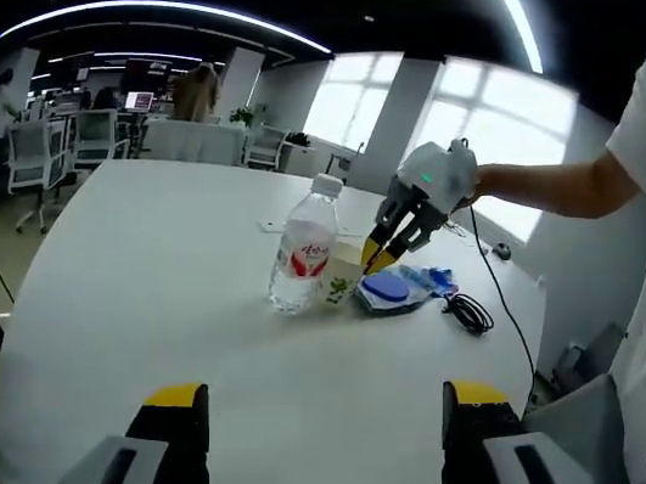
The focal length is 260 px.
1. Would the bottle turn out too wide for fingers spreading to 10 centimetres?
no
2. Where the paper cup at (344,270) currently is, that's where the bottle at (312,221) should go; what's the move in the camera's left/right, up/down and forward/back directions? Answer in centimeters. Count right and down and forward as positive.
3.9, 5.1, 5.9
